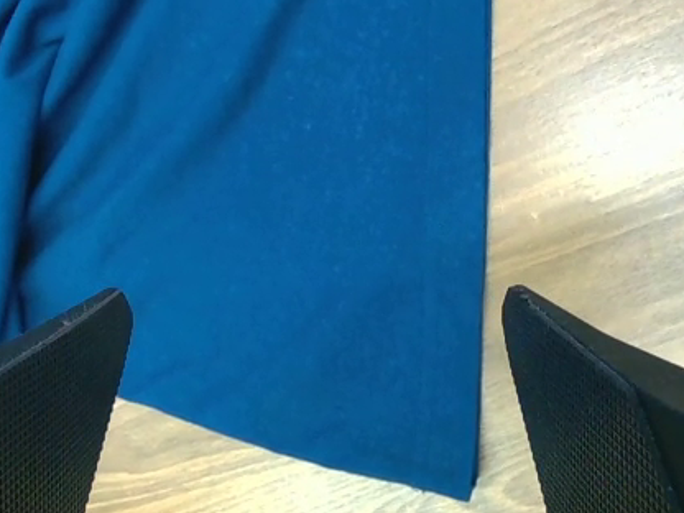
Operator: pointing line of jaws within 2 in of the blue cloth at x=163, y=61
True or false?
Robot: false
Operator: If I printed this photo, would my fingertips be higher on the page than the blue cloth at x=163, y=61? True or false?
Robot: false
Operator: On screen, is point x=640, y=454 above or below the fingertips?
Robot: below
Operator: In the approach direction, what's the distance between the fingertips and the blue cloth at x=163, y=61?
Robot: about 19.1 cm
